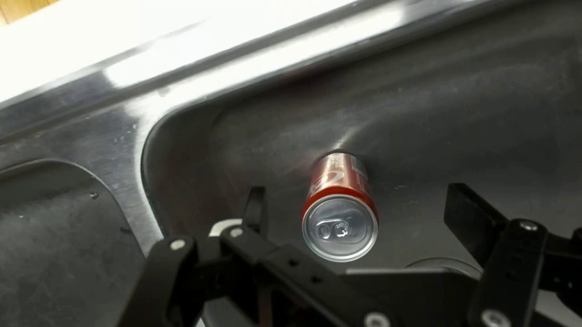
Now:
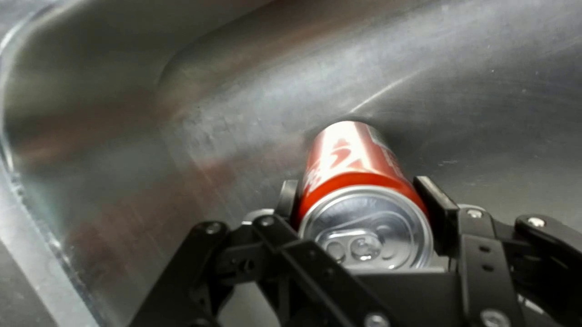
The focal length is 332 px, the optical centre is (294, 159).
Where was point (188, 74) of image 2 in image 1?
[229, 119]
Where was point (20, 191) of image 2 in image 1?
[150, 196]
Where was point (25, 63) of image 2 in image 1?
[165, 127]
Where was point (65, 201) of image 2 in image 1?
[169, 202]
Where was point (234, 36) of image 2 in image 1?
[263, 96]
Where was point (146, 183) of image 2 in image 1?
[202, 192]
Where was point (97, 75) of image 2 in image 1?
[189, 128]
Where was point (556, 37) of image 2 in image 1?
[466, 112]
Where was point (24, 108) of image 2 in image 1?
[157, 150]
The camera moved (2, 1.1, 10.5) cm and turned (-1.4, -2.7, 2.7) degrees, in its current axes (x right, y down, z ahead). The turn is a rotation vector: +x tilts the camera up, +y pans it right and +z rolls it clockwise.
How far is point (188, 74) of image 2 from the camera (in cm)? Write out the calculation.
Match in image 1: (229, 119)
Lens distortion: small
Without the rotation = (229, 119) rotated by (1.4, 2.7, -2.7) degrees = (243, 114)
Parallax in x = 243 - 188 = 55 px
Pixels from centre = 243 - 294 = -51 px
Depth = (focal length · move right - pixels from centre · move ahead) / parallax = (332 · 2 - (-51) · 10.5) / 55 = (664 - (-535.5)) / 55 = 1199.5 / 55 = 21.8 cm
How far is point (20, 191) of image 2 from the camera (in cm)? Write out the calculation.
Match in image 1: (150, 196)
Lens distortion: small
Without the rotation = (150, 196) rotated by (1.4, 2.7, -2.7) degrees = (170, 193)
Parallax in x = 170 - 20 = 150 px
Pixels from centre = 170 - 294 = -124 px
Depth = (focal length · move right - pixels from centre · move ahead) / parallax = (332 · 2 - (-124) · 10.5) / 150 = (664 - (-1302)) / 150 = 1966 / 150 = 13.1 cm
